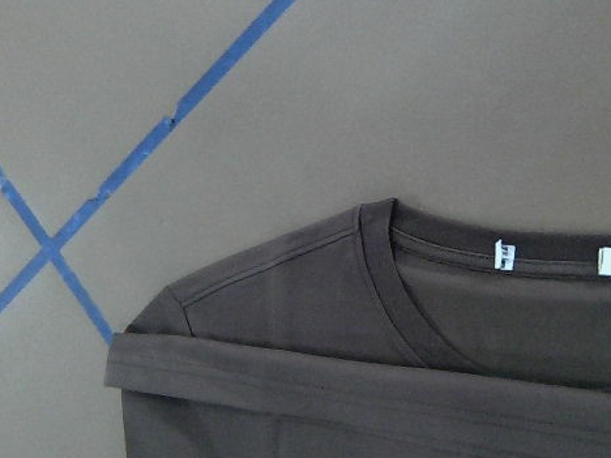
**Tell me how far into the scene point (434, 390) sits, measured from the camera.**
Roughly 31.0 centimetres

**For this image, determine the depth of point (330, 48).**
Roughly 33.7 centimetres

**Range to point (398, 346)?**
Roughly 32.7 centimetres

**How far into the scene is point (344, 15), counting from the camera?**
Roughly 33.3 centimetres

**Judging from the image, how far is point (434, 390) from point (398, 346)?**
Roughly 3.0 centimetres

